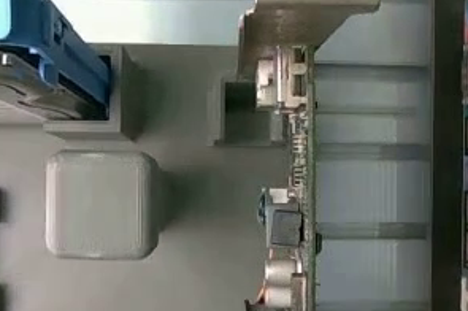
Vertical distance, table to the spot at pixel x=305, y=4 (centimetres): 18.8
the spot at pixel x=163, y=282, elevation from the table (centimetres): 0.0
